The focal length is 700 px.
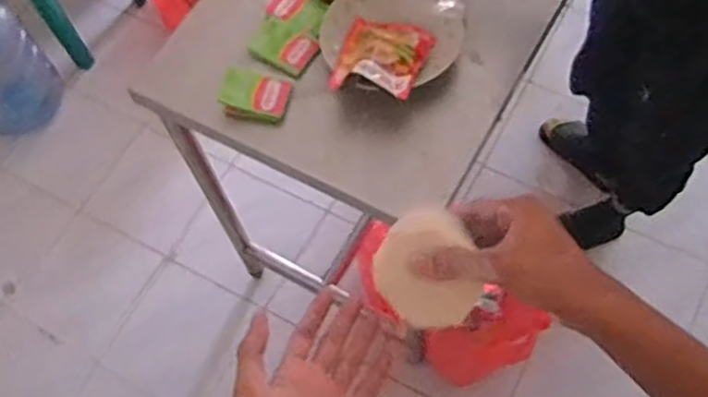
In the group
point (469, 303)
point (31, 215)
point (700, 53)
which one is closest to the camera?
point (469, 303)

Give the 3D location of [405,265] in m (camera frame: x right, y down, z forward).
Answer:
(0.038, 0.049, 0.512)

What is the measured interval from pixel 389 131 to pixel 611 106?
0.623 metres

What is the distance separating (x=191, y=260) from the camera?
174.9 centimetres

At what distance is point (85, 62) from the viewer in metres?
1.976

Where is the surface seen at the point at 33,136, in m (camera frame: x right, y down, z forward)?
(-0.883, -0.172, 1.919)

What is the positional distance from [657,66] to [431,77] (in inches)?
18.31

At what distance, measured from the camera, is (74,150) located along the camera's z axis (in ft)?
6.157

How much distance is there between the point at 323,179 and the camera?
91.0 centimetres

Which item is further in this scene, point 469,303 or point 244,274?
point 244,274

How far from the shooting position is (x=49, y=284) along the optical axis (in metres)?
1.753

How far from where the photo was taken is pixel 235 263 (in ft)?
5.711

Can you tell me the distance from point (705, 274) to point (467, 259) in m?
1.414

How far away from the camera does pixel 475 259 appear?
0.501 m

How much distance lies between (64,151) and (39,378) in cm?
60.5

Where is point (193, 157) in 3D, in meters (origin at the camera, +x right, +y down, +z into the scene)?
(-0.276, -0.071, 1.198)

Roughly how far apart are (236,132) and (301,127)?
0.298 ft

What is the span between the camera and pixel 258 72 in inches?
39.31

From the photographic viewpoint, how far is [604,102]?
4.513 ft

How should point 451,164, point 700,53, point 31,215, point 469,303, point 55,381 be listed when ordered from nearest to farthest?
point 469,303 < point 451,164 < point 700,53 < point 55,381 < point 31,215

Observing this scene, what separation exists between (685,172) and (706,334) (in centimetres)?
60.4

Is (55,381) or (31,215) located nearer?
(55,381)

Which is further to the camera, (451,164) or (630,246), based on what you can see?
(630,246)
